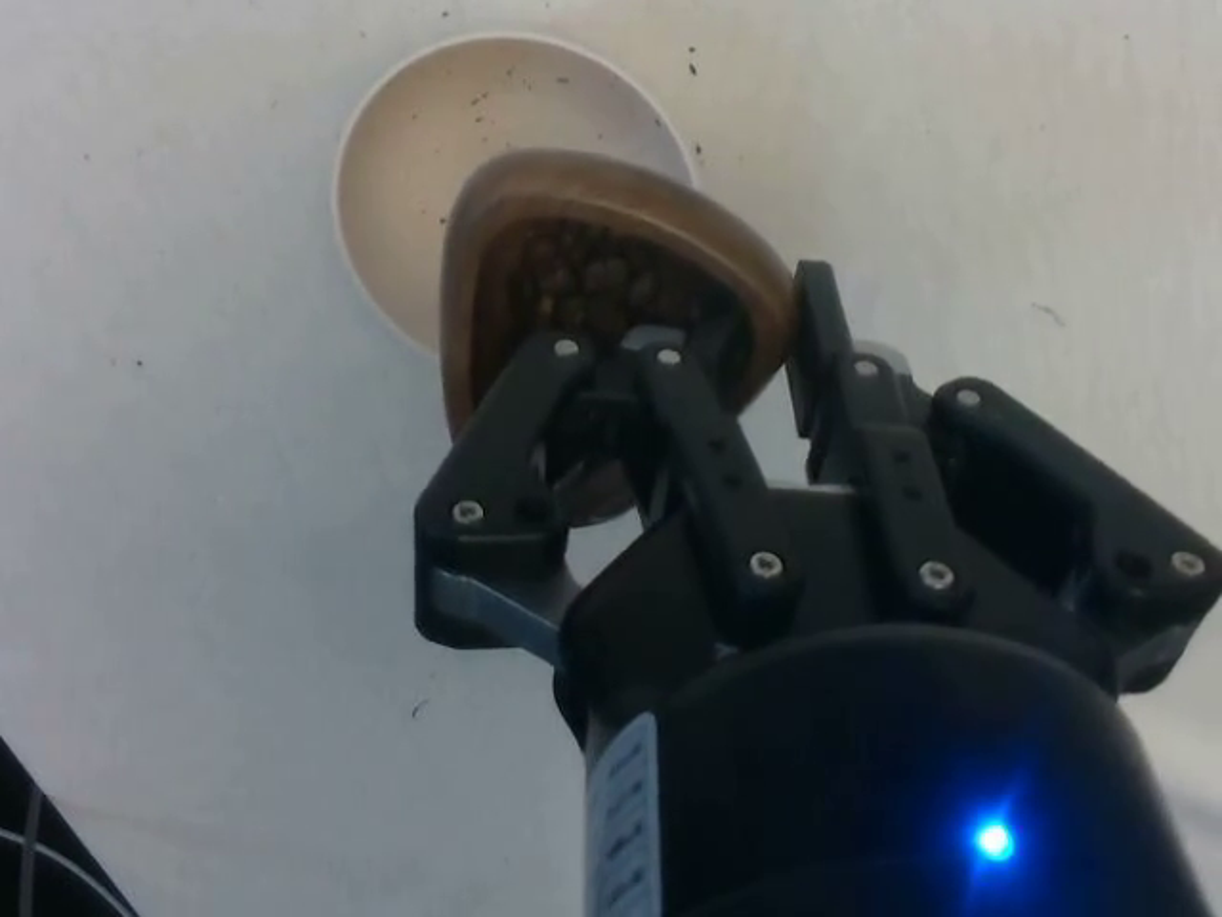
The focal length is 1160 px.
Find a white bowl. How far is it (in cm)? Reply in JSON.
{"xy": [478, 96], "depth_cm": 39.8}
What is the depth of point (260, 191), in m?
0.432
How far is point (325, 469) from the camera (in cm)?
50.7
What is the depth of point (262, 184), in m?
0.430
